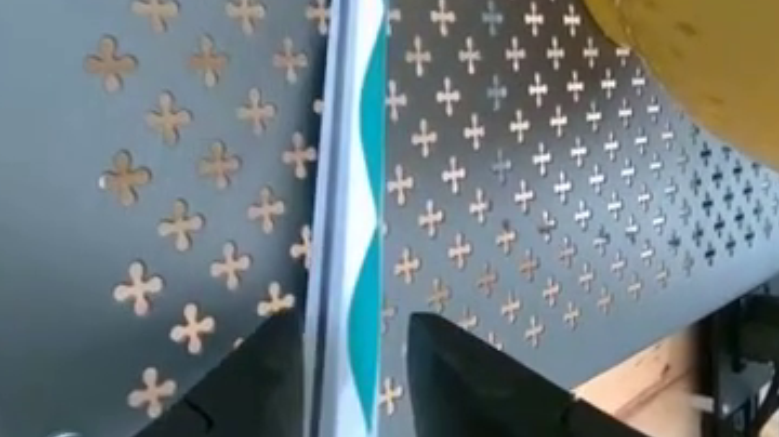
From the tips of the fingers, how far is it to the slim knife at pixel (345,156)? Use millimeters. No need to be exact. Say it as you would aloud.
thirty-one millimetres

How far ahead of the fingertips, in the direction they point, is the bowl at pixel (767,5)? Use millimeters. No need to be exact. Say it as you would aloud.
eight millimetres

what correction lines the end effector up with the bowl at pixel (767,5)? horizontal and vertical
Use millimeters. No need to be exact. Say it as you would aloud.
fifty-seven millimetres to the right and fifty-one millimetres up

